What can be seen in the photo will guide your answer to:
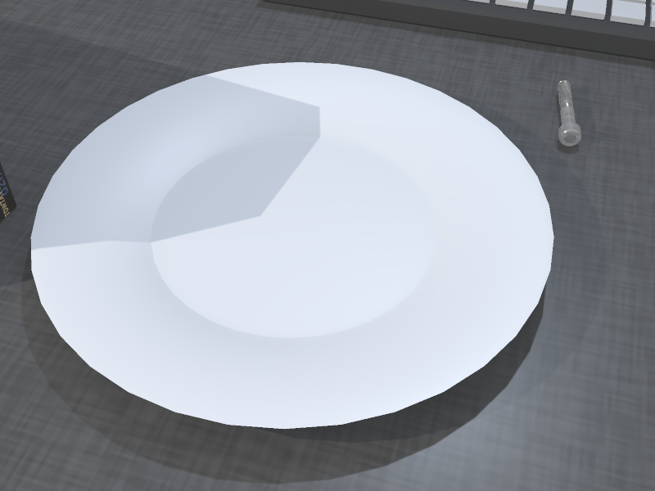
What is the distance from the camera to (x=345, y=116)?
357 millimetres

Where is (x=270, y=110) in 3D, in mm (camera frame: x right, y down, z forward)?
(-25, -60, 359)

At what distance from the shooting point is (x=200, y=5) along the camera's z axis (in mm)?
440

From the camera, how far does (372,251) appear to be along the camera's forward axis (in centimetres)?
30.6

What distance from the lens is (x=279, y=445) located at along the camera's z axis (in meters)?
0.253

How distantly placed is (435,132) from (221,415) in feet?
0.528

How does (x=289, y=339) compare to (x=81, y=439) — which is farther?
(x=289, y=339)

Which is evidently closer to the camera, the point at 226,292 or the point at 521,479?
the point at 521,479

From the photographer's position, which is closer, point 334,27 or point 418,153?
point 418,153

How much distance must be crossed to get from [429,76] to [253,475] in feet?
0.731

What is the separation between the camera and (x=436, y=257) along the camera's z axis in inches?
11.93

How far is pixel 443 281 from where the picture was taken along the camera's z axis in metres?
0.291

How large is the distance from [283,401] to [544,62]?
9.39 inches

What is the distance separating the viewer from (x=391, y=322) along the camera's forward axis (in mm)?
279

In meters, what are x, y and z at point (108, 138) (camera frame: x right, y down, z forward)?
(-0.091, -0.045, 0.338)

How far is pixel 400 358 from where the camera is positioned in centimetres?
26.2

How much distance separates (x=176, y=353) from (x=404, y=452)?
0.079 metres
